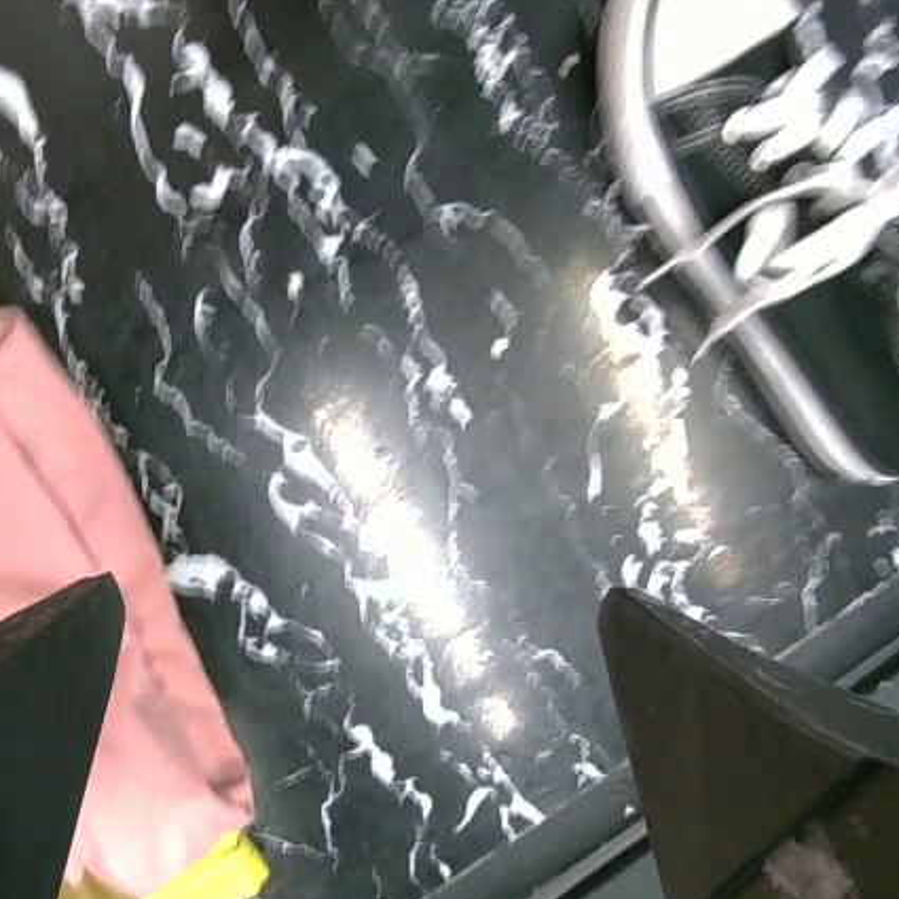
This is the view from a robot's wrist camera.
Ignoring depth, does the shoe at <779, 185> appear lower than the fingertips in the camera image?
no
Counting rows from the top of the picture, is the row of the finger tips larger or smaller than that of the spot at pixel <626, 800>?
smaller
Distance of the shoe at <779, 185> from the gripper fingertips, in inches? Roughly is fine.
11
